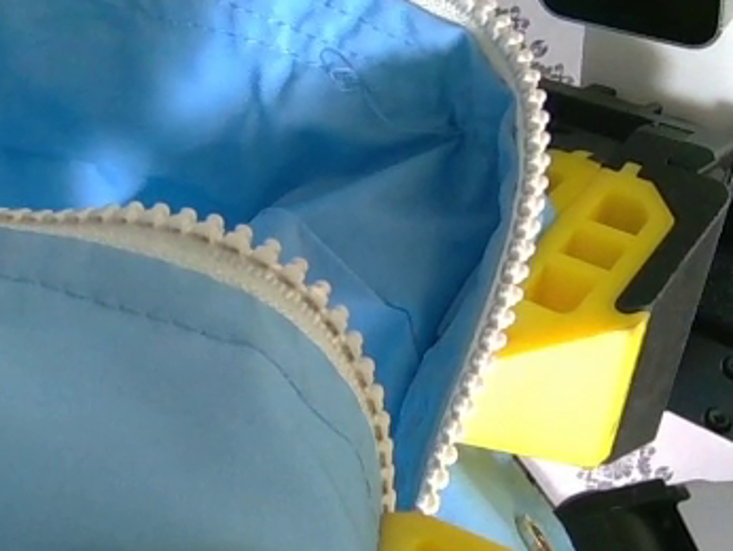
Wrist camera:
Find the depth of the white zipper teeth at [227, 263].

Approximately 84 mm.

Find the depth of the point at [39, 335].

Approximately 82 mm.

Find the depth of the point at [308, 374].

Approximately 81 mm.

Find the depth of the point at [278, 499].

Approximately 72 mm.

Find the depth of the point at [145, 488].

Approximately 72 mm.

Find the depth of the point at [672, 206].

Approximately 157 mm.

